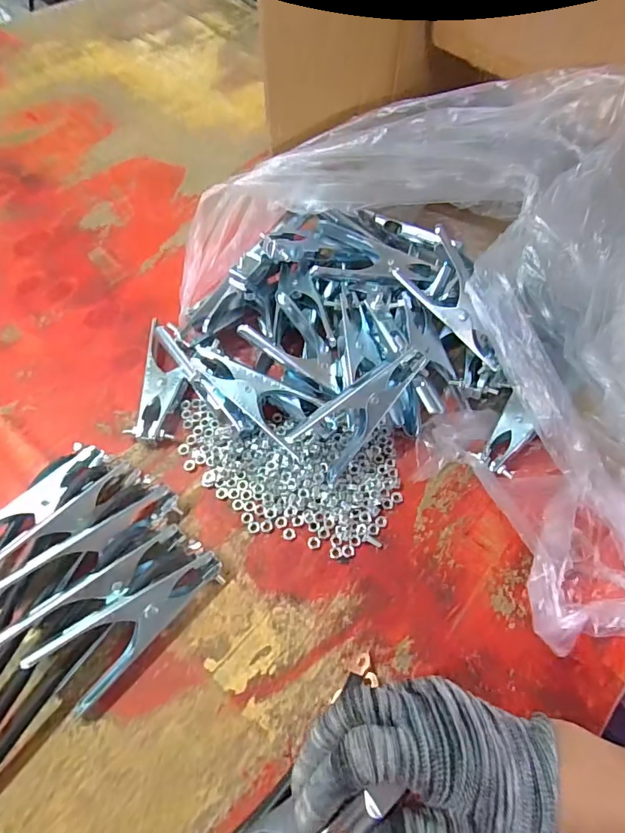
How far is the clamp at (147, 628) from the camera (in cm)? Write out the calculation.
Edges: (21, 667), (219, 562)
Real span ≈ 16.8 cm
Span in the image = √((219 − 21)² + (667 − 562)²) = 224 px
Focal length ≈ 470 px
Distance = focal length × real span ÷ span in the image = 470 × 16.8 ÷ 224 = 35.2 cm
